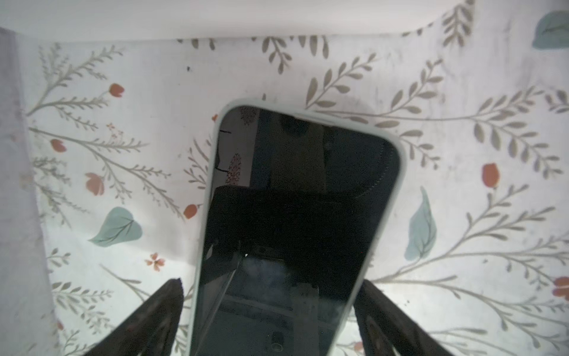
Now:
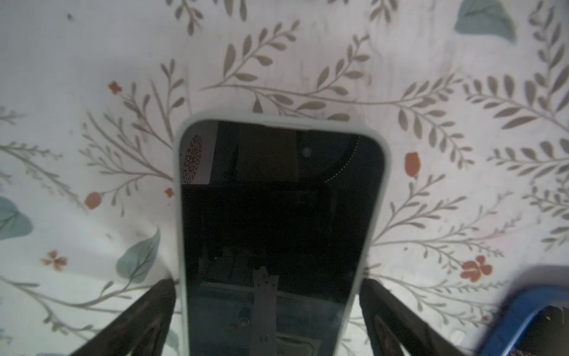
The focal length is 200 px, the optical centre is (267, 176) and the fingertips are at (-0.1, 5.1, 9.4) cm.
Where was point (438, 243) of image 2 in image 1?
[523, 256]
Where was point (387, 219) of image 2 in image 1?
[463, 230]
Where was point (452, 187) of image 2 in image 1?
[538, 198]
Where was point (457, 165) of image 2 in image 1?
[543, 175]
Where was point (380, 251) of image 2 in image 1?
[456, 263]
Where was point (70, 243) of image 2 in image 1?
[169, 247]
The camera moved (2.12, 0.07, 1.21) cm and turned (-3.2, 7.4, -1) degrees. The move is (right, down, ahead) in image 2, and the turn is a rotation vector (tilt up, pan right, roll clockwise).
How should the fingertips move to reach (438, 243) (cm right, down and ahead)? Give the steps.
In image 1: (523, 256)
Lens distortion: small
Corrected for the turn = (523, 256) rotated by (3.2, -7.4, 1) degrees = (459, 237)
Parallax in x = 459 − 438 = 21 px
Pixels from centre = 459 − 267 = 192 px
Depth = (focal length × move right − pixels from centre × move ahead) ÷ parallax = (200 × 2.12 − 192 × 1.21) ÷ 21 = (424 − 232.32) ÷ 21 = 191.68 ÷ 21 = 9.1 cm
Right of the camera ≈ 7.9 cm
Down from the camera ≈ 2.9 cm
From the fingertips = (right, down, depth) − fingertips = (7.9, 2.9, 9.1) − (-0.1, 5.1, 9.4) = (8.0, -2.2, -0.3) cm
Between the fingers? no
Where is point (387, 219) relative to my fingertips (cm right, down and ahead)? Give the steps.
In image 1: (463, 230)
Lens distortion: small
Corrected for the turn = (463, 230) rotated by (3.2, -7.4, 1) degrees = (415, 216)
Parallax in x = 415 − 387 = 28 px
Pixels from centre = 415 − 267 = 148 px
Depth = (focal length × move right − pixels from centre × move ahead) ÷ parallax = (200 × 2.12 − 148 × 1.21) ÷ 28 = (424 − 179.08) ÷ 28 = 244.92 ÷ 28 = 8.7 cm
Right of the camera = (x − centre x) × depth ÷ focal length = (387 − 267) × 8.7 ÷ 200 = 5.2 cm
Down from the camera = (y − centre y) × depth ÷ focal length = (219 − 176) × 8.7 ÷ 200 = 1.9 cm
From the fingertips = (right, down, depth) − fingertips = (5.2, 1.9, 8.7) − (-0.1, 5.1, 9.4) = (5.3, -3.2, -0.7) cm
Between the fingers? no
